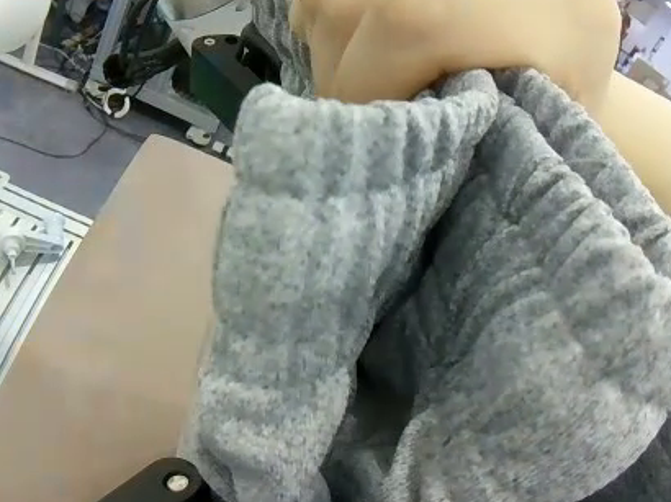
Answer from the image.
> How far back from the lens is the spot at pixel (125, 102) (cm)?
232.4 centimetres.
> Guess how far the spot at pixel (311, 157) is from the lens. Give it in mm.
71 millimetres.
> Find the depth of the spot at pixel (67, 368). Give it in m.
0.498 metres.
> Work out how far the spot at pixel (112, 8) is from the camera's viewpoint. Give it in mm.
2212 millimetres.
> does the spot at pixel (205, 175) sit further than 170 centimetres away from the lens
No.
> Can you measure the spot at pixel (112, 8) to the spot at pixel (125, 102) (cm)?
40.4 centimetres.
